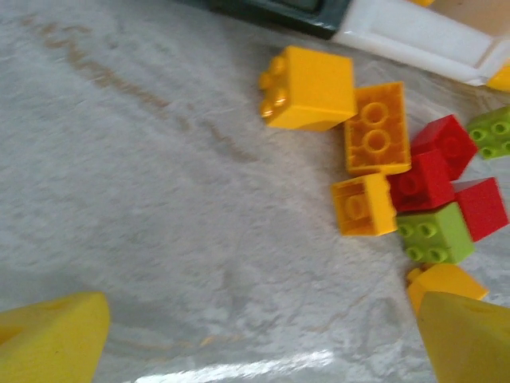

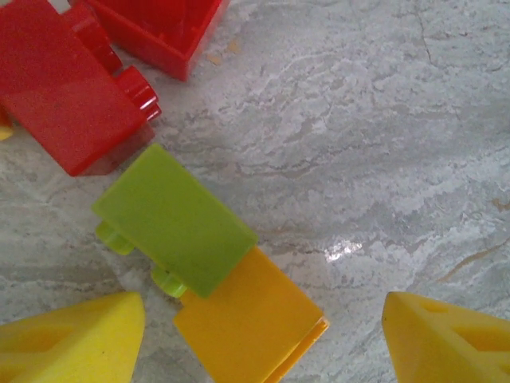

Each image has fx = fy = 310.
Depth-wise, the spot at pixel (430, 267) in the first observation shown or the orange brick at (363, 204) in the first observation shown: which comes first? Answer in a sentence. Looking at the spot at pixel (430, 267) in the first observation shown and the orange brick at (363, 204) in the first observation shown, what sits nearer the lens is the orange brick at (363, 204) in the first observation shown.
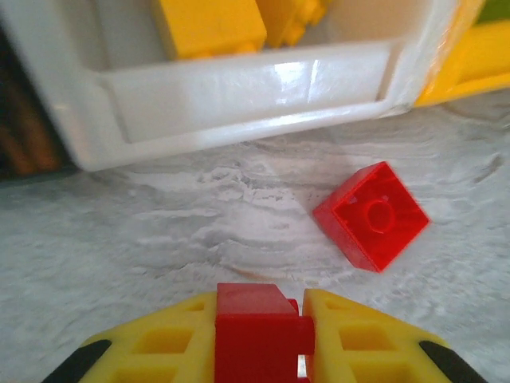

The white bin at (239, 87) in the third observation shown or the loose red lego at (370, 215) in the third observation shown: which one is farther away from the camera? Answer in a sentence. Of the white bin at (239, 87) in the third observation shown and the loose red lego at (370, 215) in the third observation shown, the one farther from the camera is the loose red lego.
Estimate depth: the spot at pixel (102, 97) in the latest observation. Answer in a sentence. The spot at pixel (102, 97) in the latest observation is at a depth of 0.081 m.
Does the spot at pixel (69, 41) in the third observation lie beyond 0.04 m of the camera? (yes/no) yes
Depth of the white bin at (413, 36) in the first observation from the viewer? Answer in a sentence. The white bin at (413, 36) in the first observation appears at a camera distance of 0.177 m.
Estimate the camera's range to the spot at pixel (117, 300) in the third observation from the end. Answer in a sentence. The range from the camera to the spot at pixel (117, 300) in the third observation from the end is 0.139 m.
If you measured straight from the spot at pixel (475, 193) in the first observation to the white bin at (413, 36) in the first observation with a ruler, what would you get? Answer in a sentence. Going straight from the spot at pixel (475, 193) in the first observation to the white bin at (413, 36) in the first observation covers 0.102 m.
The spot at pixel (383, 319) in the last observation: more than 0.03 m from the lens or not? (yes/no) yes
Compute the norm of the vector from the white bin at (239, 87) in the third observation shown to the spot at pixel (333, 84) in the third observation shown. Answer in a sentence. The estimated distance from the spot at pixel (333, 84) in the third observation shown to the white bin at (239, 87) in the third observation shown is 0.033 m.
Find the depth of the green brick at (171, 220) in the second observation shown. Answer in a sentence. From where the picture was taken, the green brick at (171, 220) in the second observation shown is about 0.066 m away.
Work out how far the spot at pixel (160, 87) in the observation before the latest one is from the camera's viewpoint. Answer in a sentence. From the lens, the spot at pixel (160, 87) in the observation before the latest one is about 0.094 m away.
